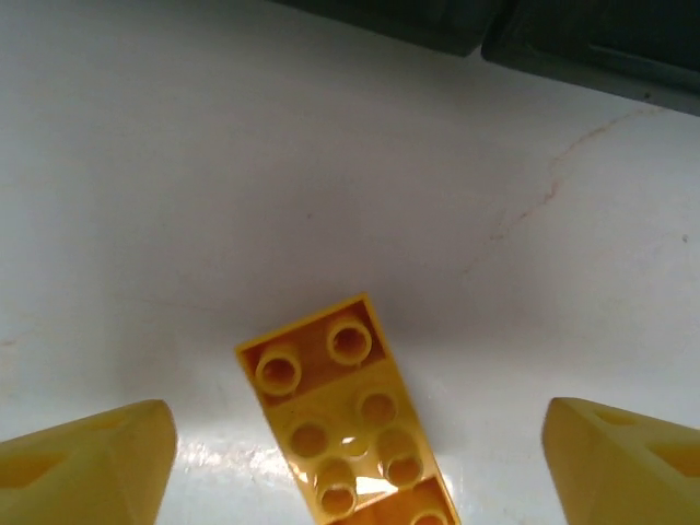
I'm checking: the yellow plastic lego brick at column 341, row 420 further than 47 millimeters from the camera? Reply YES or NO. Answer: YES
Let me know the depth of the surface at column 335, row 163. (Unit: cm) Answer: 10.9 centimeters
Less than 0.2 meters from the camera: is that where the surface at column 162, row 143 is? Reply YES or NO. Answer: YES
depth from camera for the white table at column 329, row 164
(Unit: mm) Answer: 109 millimeters
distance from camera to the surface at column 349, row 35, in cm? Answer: 10.5 centimeters
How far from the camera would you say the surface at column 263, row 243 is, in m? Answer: 0.109 meters
